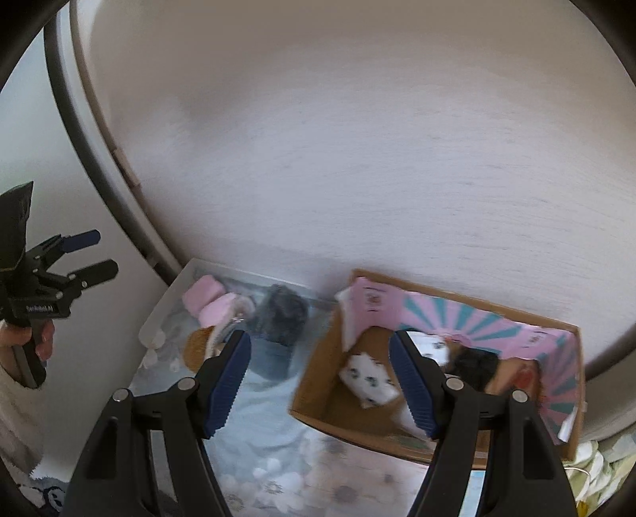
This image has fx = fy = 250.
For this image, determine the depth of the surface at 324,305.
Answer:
The depth of the surface at 324,305 is 0.354 meters.
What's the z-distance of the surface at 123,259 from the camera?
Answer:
The surface at 123,259 is at a depth of 0.318 meters.
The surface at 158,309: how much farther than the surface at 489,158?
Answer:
The offset in depth of the surface at 158,309 relative to the surface at 489,158 is 0.231 meters.
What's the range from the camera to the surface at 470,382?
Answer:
The surface at 470,382 appears at a camera distance of 0.234 meters.
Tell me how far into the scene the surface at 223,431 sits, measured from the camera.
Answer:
Looking through the camera, the surface at 223,431 is about 0.255 meters away.
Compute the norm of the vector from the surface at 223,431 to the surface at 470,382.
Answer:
The surface at 223,431 and the surface at 470,382 sit about 0.314 meters from each other.
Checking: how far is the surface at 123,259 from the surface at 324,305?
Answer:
The segment joining the surface at 123,259 and the surface at 324,305 has a length of 0.343 meters.
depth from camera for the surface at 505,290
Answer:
The surface at 505,290 appears at a camera distance of 0.224 meters.
